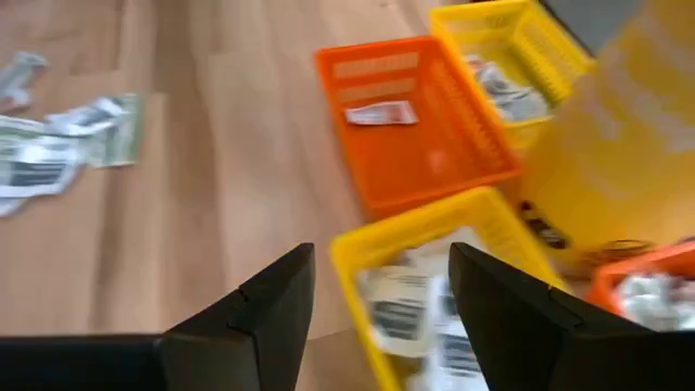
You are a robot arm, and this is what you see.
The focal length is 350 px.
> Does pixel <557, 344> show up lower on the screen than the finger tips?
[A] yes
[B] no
A
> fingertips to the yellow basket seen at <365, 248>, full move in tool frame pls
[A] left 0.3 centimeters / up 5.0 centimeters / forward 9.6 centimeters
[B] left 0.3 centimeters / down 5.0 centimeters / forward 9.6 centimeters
B
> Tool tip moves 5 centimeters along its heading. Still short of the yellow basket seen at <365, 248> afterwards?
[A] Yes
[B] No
A
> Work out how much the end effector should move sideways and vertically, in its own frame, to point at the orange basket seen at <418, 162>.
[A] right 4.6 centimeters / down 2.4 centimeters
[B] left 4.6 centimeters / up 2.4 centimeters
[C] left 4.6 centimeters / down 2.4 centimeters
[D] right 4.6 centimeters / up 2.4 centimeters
A
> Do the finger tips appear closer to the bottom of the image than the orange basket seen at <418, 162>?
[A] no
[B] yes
B
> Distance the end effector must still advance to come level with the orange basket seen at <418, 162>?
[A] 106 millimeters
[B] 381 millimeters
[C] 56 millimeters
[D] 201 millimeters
D
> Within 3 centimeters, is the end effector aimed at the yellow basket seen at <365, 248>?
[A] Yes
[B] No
B
